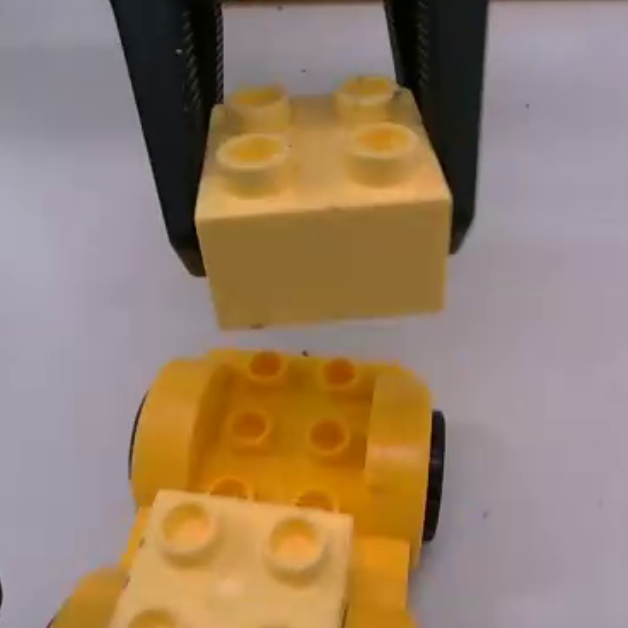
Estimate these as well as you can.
(1) Which side of the photo is the black wheel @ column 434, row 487 on, left or right?
Solution: right
(2) If the yellow block @ column 268, row 427 stays put and the black wheel is nudged so they separate, which way is the black wheel nudged, left or right, as the camera sees it?
Solution: right
